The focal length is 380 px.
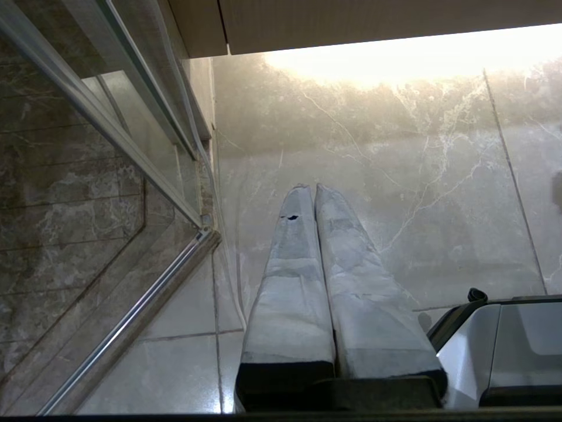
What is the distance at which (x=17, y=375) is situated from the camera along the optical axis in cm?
56.9

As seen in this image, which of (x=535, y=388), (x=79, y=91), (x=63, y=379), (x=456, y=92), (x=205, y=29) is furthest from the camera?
(x=456, y=92)

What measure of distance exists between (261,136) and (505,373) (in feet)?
1.720

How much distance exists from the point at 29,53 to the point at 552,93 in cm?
87.4

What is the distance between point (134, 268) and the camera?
61.3cm

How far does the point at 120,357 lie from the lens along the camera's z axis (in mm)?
596

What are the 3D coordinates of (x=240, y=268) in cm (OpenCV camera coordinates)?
(-7.1, 9.8, 65.0)

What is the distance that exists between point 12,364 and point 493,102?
3.120 feet

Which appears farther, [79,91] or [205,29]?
[205,29]

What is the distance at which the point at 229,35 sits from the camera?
51.0 centimetres

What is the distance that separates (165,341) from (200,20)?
1.552ft

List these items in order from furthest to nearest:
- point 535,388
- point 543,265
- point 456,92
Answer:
point 456,92, point 543,265, point 535,388

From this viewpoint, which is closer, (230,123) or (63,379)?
(63,379)

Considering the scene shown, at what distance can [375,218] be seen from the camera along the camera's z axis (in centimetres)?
68.0

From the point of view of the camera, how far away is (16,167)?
0.667 m

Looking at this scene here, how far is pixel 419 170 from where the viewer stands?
707 millimetres

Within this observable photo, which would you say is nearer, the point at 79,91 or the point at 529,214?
the point at 79,91

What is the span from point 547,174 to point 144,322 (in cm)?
75.5

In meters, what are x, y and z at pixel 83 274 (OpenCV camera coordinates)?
(-0.321, 0.102, 0.611)

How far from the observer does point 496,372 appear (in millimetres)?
400

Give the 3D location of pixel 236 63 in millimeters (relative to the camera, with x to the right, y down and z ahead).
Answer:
(-90, -293, 763)

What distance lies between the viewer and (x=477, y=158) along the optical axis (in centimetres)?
71.6

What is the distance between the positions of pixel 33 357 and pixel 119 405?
5.93 inches
